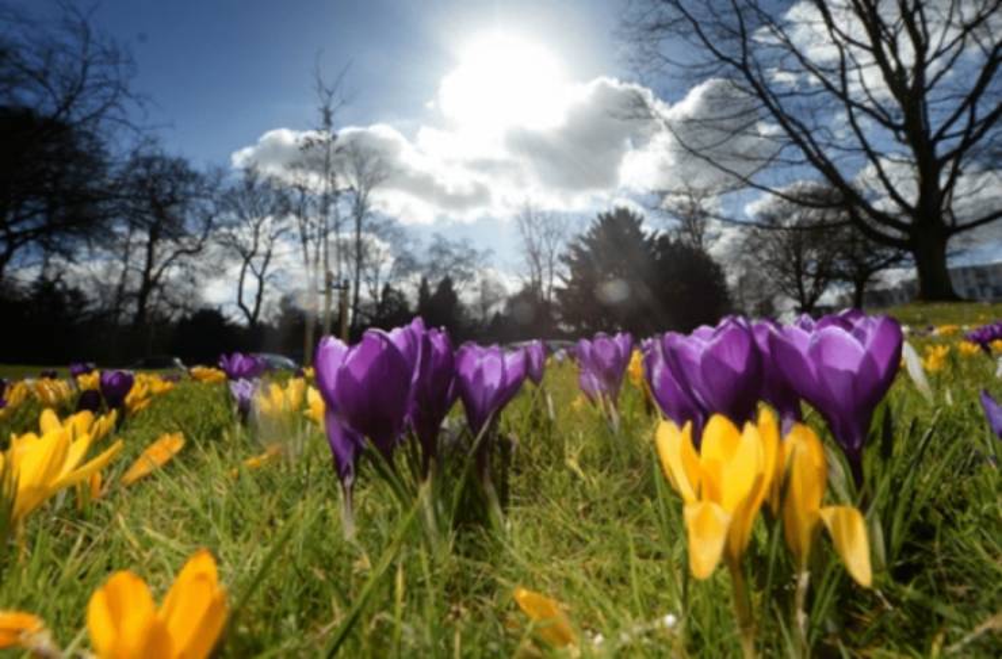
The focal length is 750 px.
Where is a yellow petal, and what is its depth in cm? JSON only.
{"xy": [803, 490], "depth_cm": 22.9}
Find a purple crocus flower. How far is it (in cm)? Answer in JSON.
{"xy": [841, 374], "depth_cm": 29.3}
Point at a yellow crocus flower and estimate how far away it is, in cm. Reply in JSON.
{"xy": [719, 483], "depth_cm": 21.9}
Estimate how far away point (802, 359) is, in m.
0.301
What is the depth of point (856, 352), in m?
0.292
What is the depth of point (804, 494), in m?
0.229
